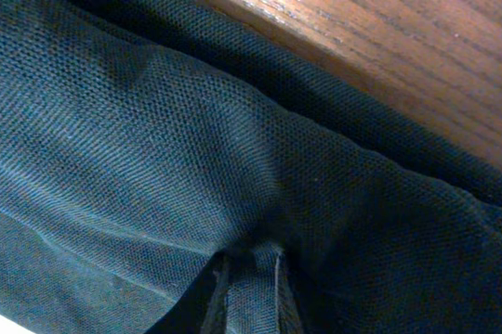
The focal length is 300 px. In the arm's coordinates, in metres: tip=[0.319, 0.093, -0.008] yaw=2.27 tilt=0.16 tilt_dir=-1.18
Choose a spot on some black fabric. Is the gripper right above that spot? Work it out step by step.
Black fabric: at (153, 154)
Spot straight below the gripper: (252, 275)
Error right in the image ≈ -0.026 m
Error up in the image ≈ 0.041 m
Image right, in the arm's axes = (cos(yaw), sin(yaw)) = (cos(2.27), sin(2.27)) = (-0.644, 0.765)
Image up, in the arm's axes = (-sin(yaw), cos(yaw)) = (-0.765, -0.644)
Move = error right × image right + error up × image up = -0.026 × (-0.644, 0.765) + 0.041 × (-0.765, -0.644) = (-0.015, -0.046) m
New position = tip + move = (0.319, 0.093) + (-0.015, -0.046) = (0.304, 0.047) m
Distance to move = √((-0.015)² + (-0.046)²) = 0.048 m
Lined up (within 0.02 m)? 0.048 ≥ 0.02, so no
